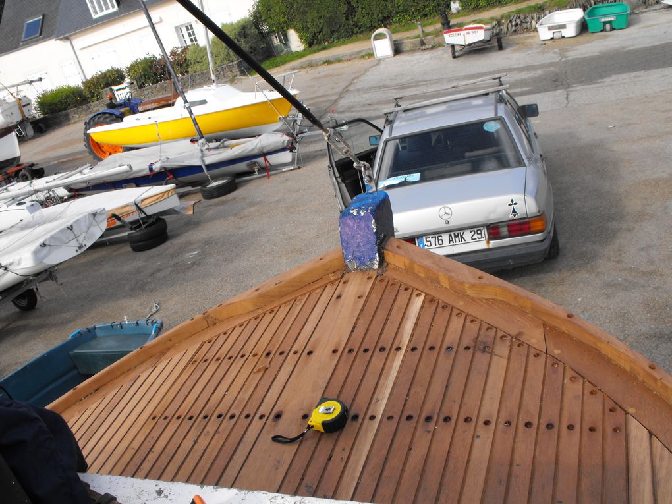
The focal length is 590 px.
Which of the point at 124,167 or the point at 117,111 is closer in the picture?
the point at 124,167

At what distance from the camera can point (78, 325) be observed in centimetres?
882

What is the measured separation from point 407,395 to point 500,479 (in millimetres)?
715

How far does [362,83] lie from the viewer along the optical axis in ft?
71.4

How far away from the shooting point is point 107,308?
29.9ft

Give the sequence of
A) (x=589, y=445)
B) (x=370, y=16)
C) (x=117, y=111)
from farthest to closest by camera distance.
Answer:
(x=370, y=16), (x=117, y=111), (x=589, y=445)

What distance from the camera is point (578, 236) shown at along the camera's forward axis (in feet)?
24.4

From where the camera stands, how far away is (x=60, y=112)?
32656mm

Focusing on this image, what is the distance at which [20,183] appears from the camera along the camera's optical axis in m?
14.2

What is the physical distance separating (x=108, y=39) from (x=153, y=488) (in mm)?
37486

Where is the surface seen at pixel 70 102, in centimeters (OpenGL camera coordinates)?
(-1494, 843, -3334)

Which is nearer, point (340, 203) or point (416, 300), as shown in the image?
point (416, 300)

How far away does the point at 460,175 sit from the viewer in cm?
664

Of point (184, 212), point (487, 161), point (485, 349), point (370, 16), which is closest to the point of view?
point (485, 349)

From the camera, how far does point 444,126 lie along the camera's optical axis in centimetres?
718

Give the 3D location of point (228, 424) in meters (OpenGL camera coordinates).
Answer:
(-0.63, -1.02, -3.50)

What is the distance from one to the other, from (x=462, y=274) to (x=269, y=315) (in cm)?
143

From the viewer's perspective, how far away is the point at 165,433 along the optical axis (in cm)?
365

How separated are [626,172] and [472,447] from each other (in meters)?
7.62

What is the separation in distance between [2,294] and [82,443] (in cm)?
570

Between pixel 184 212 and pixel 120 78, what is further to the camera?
pixel 120 78

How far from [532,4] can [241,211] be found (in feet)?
60.6

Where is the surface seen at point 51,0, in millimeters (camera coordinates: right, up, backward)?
(-18805, 16609, -39062)
